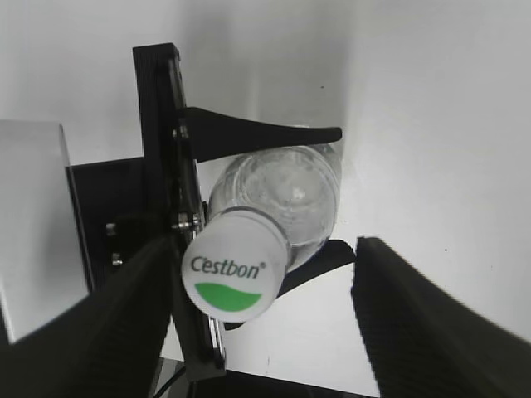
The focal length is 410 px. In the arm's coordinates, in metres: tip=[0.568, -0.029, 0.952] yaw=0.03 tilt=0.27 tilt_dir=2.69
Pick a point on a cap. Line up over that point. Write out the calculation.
Cap: at (234, 276)
Spot straight below the gripper: (263, 269)
Gap right in the picture: about -0.008 m
Gap up in the picture: about -0.002 m
Picture right, in the arm's axes = (cos(yaw), sin(yaw)) = (cos(0.03), sin(0.03)) = (1.000, 0.030)
Picture up, in the arm's axes = (-sin(yaw), cos(yaw)) = (-0.030, 1.000)
Move = gap right * picture right + gap up * picture up = -0.008 * (1.000, 0.030) + (-0.002) * (-0.030, 1.000) = (-0.008, -0.002) m
Goal = tip + move = (0.568, -0.029) + (-0.008, -0.002) = (0.560, -0.031) m
Distance to move = sqrt((-0.008)^2 + (-0.002)^2) = 0.008 m
Lined up already (within 0.02 m)? 0.008 < 0.02, so yes
